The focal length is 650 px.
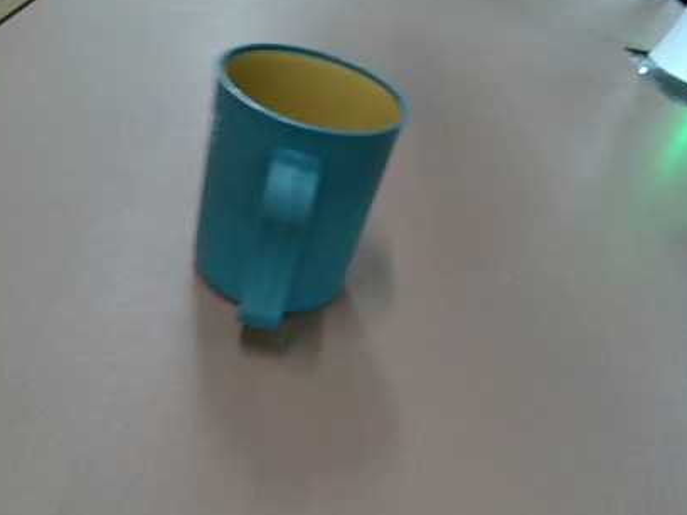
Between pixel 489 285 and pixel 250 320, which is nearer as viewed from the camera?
pixel 250 320

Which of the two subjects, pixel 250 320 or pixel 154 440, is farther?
pixel 250 320

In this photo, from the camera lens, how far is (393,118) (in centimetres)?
28.2

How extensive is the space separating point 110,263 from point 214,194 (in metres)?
0.062

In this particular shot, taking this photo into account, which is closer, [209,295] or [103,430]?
[103,430]

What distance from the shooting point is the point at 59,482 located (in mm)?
202

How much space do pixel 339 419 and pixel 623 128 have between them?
1.693 feet

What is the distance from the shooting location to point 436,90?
599 millimetres

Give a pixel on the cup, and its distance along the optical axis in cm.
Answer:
(295, 182), 23.6 cm

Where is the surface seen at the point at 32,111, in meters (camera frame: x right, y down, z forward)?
(-0.181, -0.085, 0.379)

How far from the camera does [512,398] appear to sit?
11.71 inches

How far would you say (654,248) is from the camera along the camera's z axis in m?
0.463

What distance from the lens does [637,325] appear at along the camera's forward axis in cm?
37.7

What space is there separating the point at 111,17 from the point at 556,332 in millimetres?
413

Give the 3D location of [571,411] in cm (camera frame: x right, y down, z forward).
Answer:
(10.5, 7.2, 30.1)

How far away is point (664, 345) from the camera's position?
369mm

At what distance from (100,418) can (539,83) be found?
59.8cm

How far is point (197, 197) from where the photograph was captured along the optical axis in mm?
356
